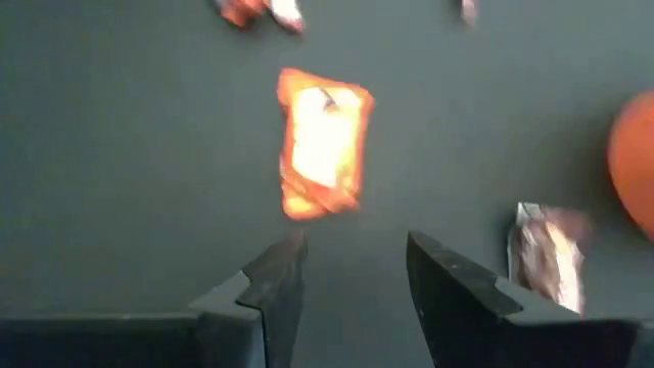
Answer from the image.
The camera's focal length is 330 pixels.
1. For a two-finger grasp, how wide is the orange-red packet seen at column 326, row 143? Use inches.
1.8
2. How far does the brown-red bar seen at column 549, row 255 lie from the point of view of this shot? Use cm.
18.0
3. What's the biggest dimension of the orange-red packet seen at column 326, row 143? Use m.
0.077
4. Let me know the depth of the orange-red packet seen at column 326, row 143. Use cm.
18.0
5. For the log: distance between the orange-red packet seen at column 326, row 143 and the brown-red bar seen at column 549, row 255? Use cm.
13.6
